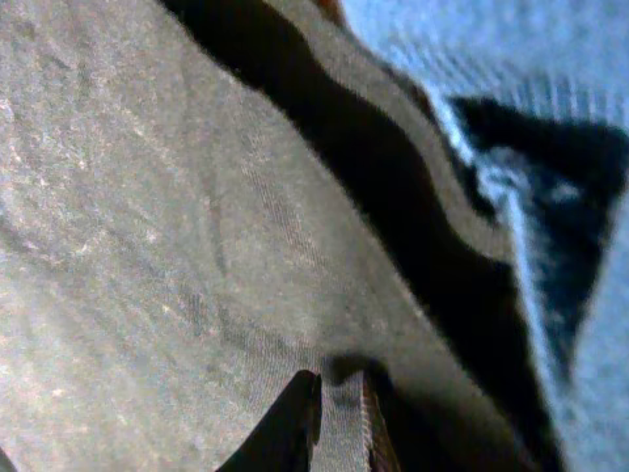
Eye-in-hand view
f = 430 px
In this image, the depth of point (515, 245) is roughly 0.06 m.
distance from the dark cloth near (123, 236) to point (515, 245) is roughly 0.10 m
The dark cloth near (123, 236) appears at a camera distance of 0.12 m.
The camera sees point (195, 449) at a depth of 0.14 m.
